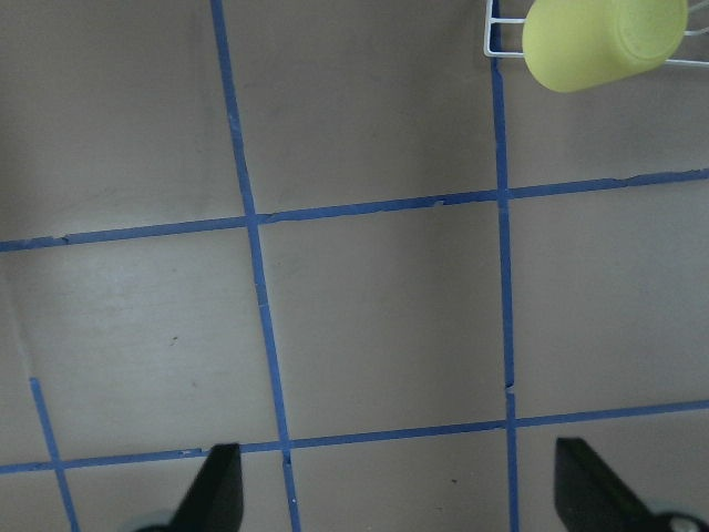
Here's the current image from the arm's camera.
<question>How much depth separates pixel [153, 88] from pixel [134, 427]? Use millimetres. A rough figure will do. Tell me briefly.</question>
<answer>86 mm.</answer>
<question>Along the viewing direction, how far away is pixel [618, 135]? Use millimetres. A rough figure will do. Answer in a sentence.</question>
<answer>I'd say 471 mm.</answer>
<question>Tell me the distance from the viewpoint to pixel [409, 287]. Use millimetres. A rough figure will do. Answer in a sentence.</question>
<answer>It's roughly 508 mm from the lens.</answer>
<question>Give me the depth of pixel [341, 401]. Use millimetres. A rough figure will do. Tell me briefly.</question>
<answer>Looks like 538 mm.</answer>
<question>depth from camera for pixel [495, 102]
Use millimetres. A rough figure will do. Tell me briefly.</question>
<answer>Close to 463 mm.</answer>
